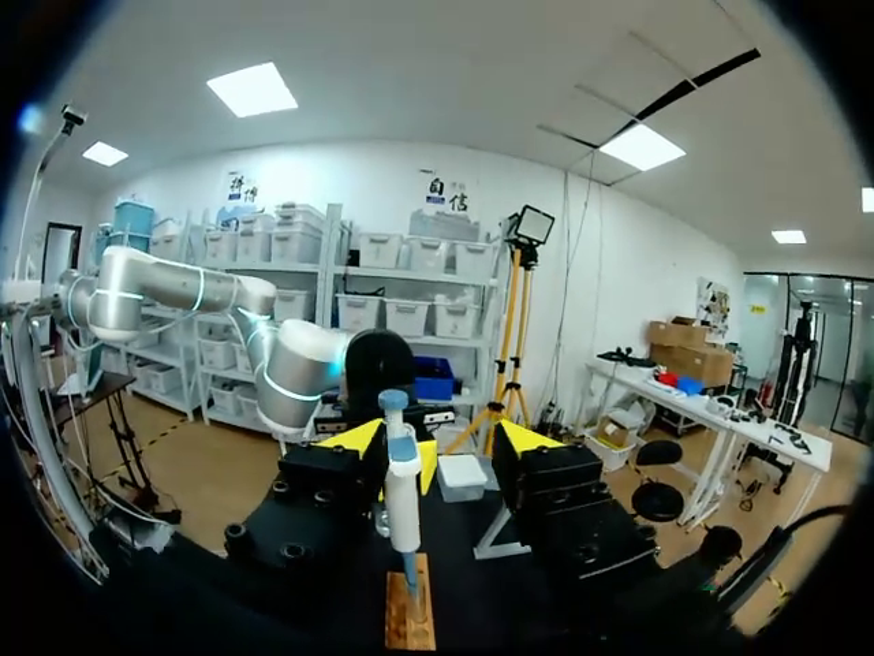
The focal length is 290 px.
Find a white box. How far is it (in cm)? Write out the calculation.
Pixel: (404, 315)
Edges: (387, 316), (425, 319)
Size in pixels = sqrt((425 - 387)^2 + (319 - 316)^2) = 38 px
Physical size: about 24.2 cm
Distance from the camera = focal length * physical size / size in pixels = 290 * 24.2 / 38 = 184.7 cm
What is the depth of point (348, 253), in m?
2.061
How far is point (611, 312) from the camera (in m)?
2.681
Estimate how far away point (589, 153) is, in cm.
203.6
